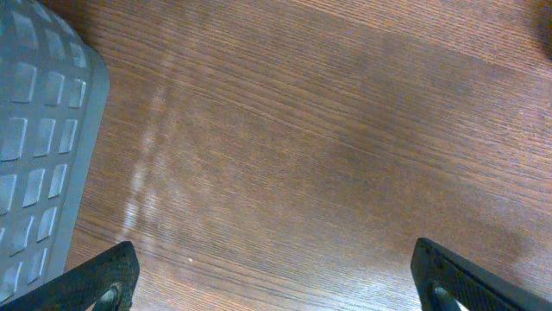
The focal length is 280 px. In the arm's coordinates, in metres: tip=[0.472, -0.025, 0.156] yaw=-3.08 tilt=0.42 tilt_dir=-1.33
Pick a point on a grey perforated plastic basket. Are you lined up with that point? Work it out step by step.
Grey perforated plastic basket: pixel (54, 79)
Where the gripper would land: (288, 186)
Gap right in the image: about -0.154 m
Gap up in the image: about 0.081 m
Image right, in the arm's axes = (cos(yaw), sin(yaw)) = (cos(-3.08), sin(-3.08)) = (-0.998, -0.062)
Image up, in the arm's axes = (-sin(yaw), cos(yaw)) = (0.062, -0.998)
Move = gap right * image right + gap up * image up = -0.154 * (-0.998, -0.062) + 0.081 * (0.062, -0.998) = (0.159, -0.071) m
New position = tip + move = (0.472, -0.025) + (0.159, -0.071) = (0.631, -0.096) m
Distance to move = sqrt(0.159^2 + (-0.071)^2) = 0.174 m
Lined up (within 0.02 m)? 0.174 >= 0.02, so no
